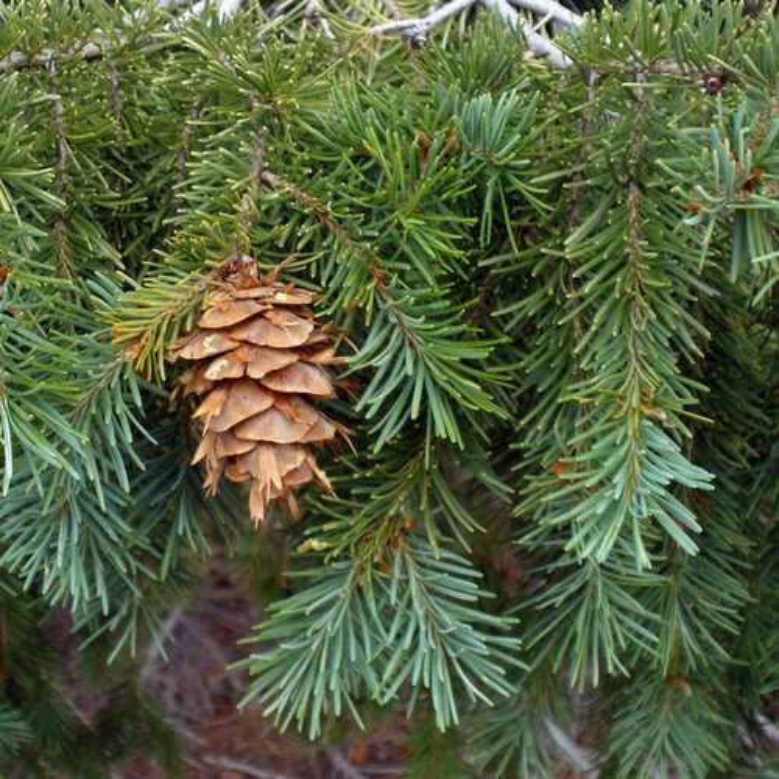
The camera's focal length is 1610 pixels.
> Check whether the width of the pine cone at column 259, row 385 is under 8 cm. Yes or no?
Yes.
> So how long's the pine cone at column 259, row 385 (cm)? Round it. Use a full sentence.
The span of the pine cone at column 259, row 385 along its longest direction is 7 cm.
